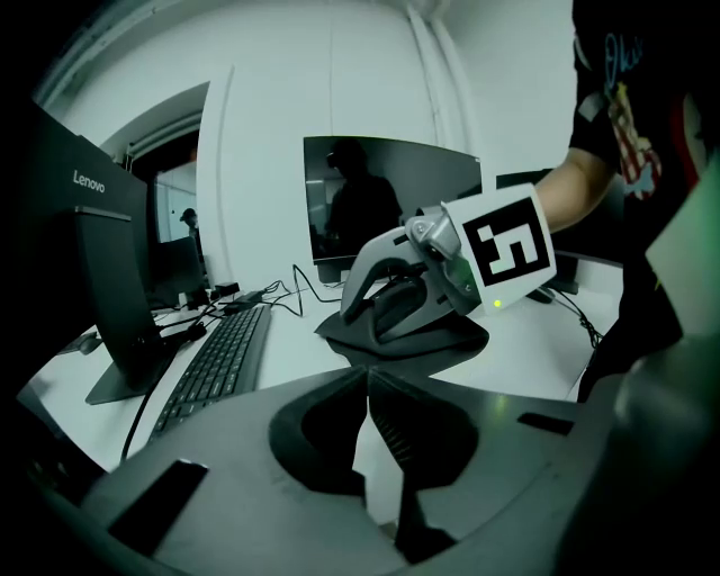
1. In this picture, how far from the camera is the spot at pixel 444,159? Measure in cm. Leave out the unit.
45.8
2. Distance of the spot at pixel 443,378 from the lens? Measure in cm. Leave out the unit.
19.1
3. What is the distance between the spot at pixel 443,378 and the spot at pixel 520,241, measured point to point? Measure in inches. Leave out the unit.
7.1
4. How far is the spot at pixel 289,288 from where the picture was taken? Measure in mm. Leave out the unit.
606
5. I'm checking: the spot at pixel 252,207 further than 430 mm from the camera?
yes
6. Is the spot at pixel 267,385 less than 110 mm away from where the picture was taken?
no
